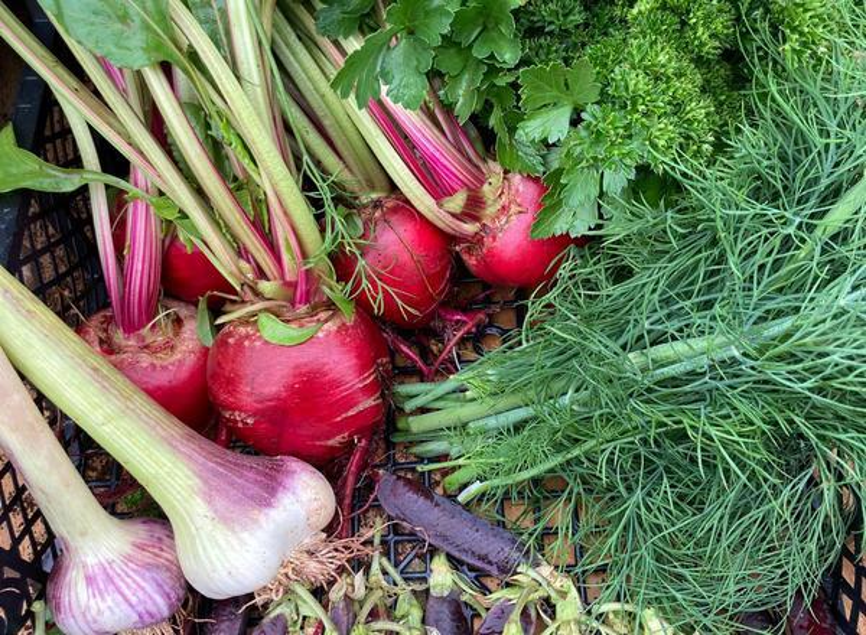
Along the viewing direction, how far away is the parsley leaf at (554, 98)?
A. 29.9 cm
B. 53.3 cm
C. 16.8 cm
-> B.
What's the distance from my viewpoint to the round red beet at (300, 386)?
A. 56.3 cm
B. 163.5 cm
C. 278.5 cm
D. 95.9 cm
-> A.
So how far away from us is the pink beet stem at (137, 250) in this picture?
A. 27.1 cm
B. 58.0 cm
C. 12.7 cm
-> B.
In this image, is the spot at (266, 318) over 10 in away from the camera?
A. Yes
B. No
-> A.
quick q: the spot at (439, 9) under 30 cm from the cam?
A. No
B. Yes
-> A.
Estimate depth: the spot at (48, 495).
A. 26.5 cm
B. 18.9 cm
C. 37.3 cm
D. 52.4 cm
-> D.
